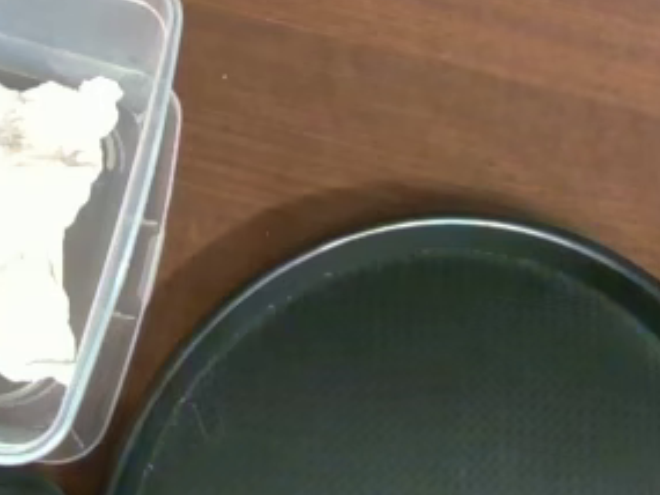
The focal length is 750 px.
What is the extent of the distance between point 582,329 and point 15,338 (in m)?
0.28

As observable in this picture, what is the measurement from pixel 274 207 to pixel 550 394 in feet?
0.56

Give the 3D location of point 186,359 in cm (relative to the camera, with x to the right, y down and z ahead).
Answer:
(-6.5, 5.1, 33.7)

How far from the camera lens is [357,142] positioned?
1.326 ft

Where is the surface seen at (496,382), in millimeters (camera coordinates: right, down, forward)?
(85, 69, 384)

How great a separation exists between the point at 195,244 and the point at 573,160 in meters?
0.22

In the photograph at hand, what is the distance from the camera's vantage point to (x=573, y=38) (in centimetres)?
45.8

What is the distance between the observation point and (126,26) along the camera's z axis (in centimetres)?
31.2

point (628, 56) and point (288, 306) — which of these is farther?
point (628, 56)

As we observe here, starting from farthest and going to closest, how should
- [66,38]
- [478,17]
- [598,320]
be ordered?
[478,17], [598,320], [66,38]

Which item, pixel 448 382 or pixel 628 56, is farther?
pixel 628 56

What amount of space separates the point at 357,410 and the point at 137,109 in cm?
17.9

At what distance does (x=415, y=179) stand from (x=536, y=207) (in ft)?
0.23

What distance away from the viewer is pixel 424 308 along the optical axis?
1.258 feet

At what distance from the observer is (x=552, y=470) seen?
0.38 meters

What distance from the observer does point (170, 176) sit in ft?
1.21

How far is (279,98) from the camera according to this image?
0.40m

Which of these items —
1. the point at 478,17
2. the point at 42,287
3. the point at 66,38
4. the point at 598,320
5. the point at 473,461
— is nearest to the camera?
the point at 42,287

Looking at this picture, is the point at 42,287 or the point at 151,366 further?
the point at 151,366

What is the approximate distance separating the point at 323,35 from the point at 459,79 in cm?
8.1

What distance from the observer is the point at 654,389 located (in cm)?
40.4

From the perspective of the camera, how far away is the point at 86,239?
0.35 m

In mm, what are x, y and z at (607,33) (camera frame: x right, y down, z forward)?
(168, -130, 465)
